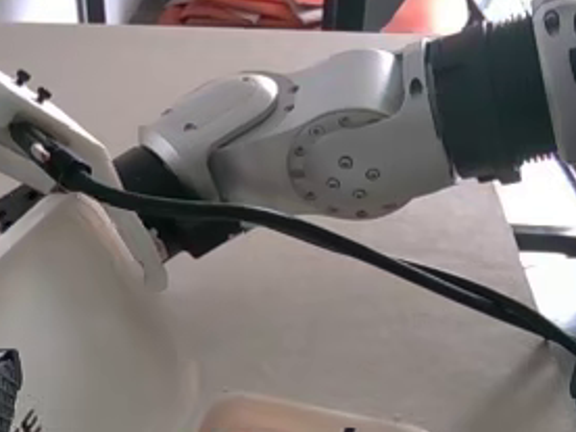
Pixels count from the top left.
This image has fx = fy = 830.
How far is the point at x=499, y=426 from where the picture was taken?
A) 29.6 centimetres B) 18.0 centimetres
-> A
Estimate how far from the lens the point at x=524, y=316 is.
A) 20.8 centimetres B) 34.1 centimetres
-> B
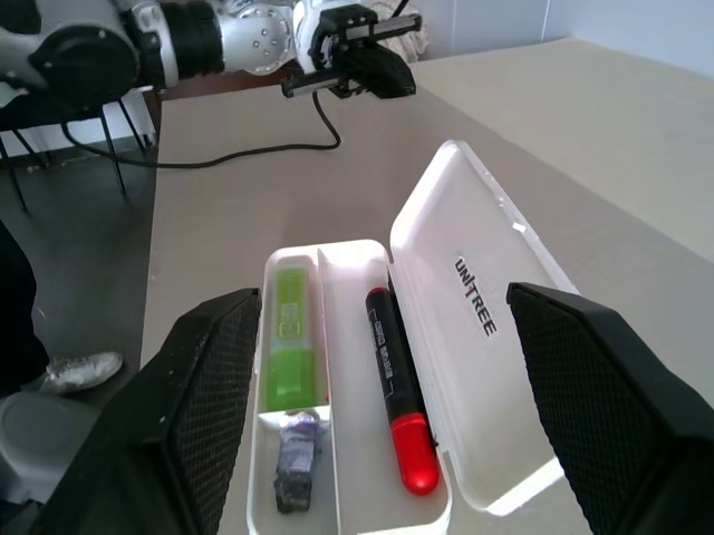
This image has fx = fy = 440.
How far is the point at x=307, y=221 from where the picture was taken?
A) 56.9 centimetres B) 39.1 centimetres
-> B
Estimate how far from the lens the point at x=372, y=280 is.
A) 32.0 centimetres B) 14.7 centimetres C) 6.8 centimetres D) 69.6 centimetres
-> A
